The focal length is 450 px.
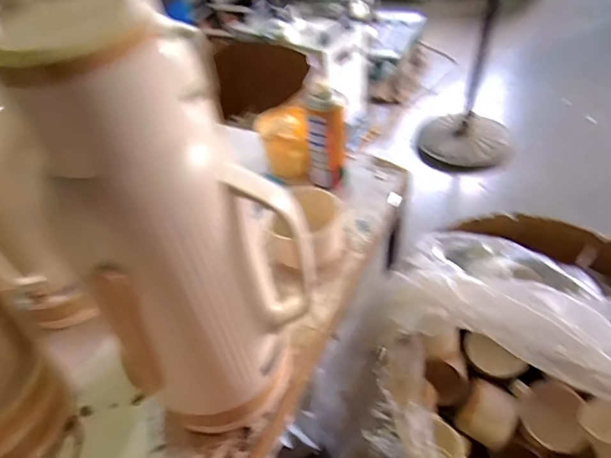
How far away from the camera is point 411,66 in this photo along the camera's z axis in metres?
2.625

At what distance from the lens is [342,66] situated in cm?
196.8

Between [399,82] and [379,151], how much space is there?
1.820 feet

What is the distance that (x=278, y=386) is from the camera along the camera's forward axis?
0.524 metres

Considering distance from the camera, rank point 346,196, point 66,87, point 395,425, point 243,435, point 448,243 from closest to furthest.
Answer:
point 66,87, point 243,435, point 395,425, point 346,196, point 448,243

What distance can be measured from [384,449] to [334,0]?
2135 mm

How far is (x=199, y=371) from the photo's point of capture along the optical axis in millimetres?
417

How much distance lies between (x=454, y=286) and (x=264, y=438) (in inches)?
14.93

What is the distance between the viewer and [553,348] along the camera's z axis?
670 mm

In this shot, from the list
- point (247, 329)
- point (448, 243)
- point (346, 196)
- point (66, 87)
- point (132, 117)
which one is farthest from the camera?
point (448, 243)

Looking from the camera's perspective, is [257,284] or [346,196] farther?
[346,196]

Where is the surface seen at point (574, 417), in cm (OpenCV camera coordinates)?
(45.9, 32.2, 77.4)

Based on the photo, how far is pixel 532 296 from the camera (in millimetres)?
709

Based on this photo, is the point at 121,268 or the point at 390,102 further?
the point at 390,102

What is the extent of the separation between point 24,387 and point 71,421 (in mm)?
107

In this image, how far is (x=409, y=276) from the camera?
75.4cm

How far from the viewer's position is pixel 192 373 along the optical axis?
1.367 feet

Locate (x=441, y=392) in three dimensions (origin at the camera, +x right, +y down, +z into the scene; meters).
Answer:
(0.258, 0.310, 0.861)

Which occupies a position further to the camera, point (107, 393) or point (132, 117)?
point (107, 393)

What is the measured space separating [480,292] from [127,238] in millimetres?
562

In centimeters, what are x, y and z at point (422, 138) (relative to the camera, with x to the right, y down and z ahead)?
(50.4, -38.9, 194.8)

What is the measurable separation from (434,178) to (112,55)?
1.871m

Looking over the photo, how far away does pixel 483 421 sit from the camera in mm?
784
